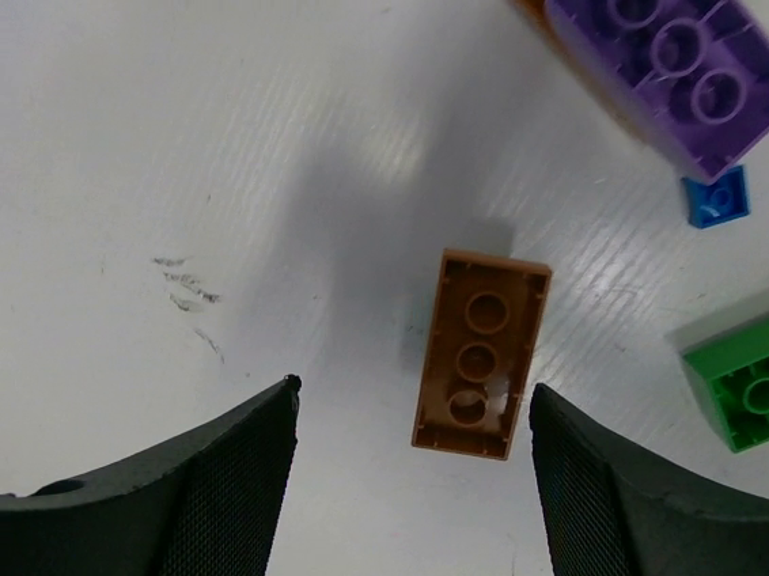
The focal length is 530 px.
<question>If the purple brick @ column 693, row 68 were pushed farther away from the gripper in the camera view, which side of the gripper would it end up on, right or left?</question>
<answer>Right</answer>
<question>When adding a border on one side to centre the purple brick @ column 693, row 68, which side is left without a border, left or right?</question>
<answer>Left</answer>
